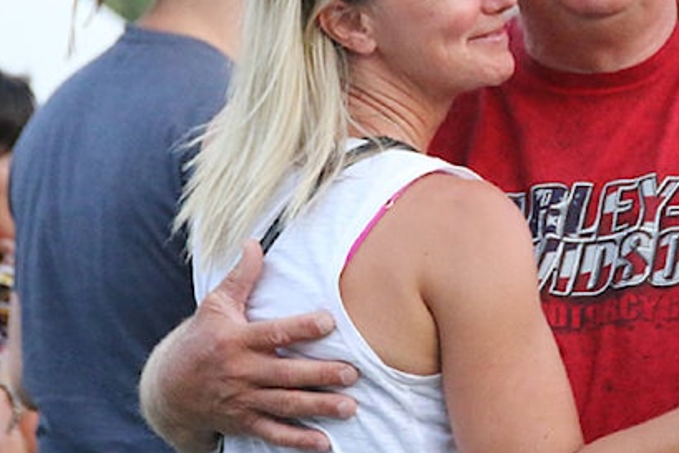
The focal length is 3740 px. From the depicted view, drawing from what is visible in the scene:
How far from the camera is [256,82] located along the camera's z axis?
15.6 feet

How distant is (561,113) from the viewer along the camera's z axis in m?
5.54

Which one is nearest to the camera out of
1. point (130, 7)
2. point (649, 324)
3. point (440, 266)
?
point (440, 266)

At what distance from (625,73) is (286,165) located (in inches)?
40.8

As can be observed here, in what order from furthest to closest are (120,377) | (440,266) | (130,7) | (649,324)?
(130,7) > (120,377) > (649,324) > (440,266)

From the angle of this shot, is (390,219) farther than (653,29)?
No

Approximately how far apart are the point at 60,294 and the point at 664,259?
6.44ft

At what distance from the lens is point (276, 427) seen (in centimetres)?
456

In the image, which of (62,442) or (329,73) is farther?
(62,442)

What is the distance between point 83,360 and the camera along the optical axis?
6.86m

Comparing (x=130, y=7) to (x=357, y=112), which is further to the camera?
(x=130, y=7)

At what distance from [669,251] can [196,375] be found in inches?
30.3

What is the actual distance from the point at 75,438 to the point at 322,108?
90.9 inches

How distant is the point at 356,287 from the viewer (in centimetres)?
444

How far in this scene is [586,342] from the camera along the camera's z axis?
517cm

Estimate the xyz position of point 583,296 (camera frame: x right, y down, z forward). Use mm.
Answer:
(341, 98, 5224)

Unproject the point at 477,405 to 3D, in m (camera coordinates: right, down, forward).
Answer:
(0.16, 0.21, 4.33)

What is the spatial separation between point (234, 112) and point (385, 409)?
51cm

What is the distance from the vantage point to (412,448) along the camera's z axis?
448cm

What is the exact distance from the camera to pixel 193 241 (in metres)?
4.96

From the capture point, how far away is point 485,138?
5.58 m

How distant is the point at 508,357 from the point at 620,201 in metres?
1.01

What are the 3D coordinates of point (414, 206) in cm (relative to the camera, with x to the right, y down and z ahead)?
(9, -2, 441)
